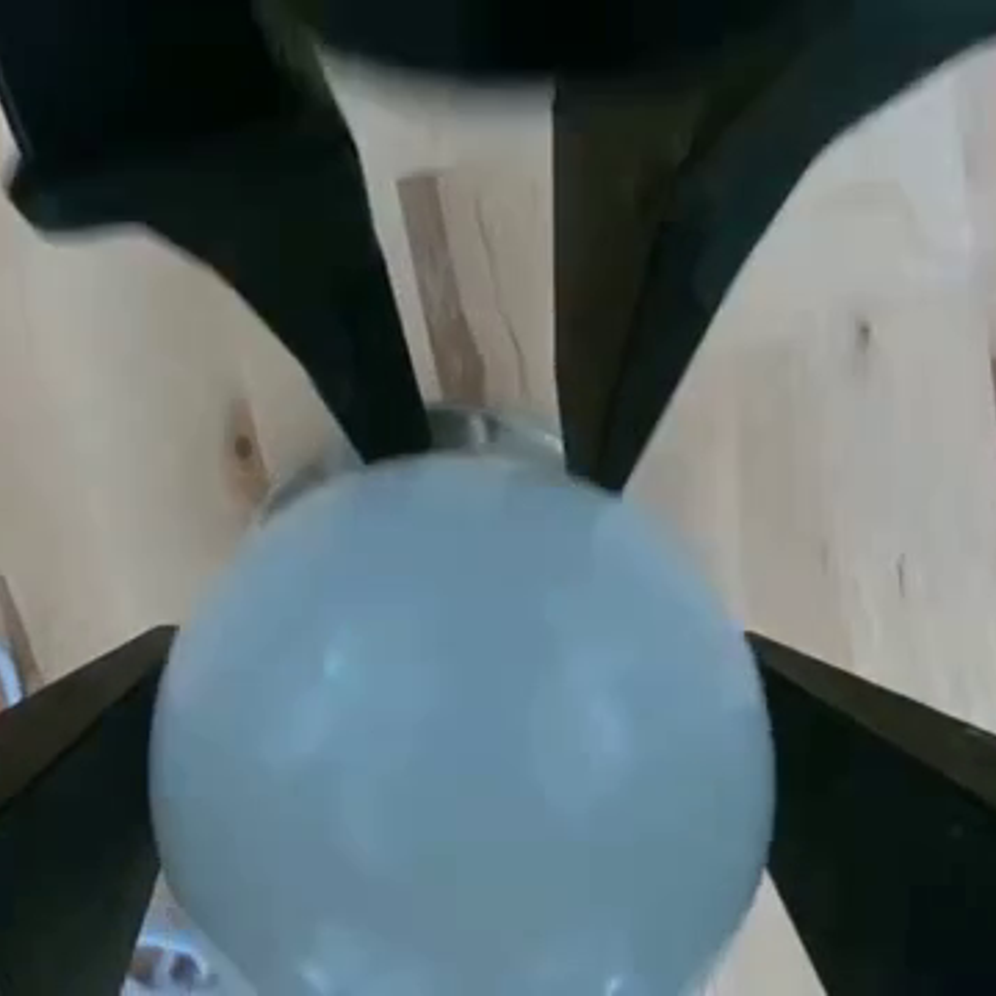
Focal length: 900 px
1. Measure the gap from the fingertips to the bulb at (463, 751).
3.6 cm
